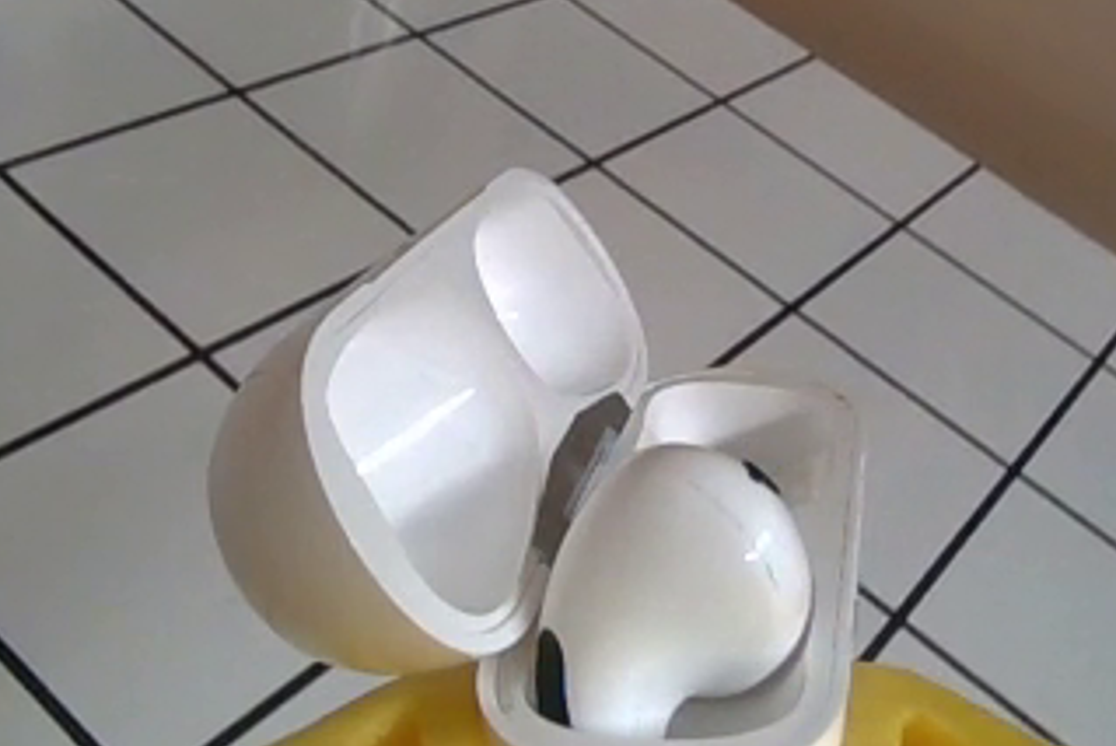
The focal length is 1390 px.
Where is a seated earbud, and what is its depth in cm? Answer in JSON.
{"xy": [680, 593], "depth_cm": 7.6}
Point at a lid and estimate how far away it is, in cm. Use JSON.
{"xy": [407, 453], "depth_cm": 8.3}
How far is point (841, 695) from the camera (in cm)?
7.6
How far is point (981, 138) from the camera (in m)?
0.73
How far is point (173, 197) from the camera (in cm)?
45.8
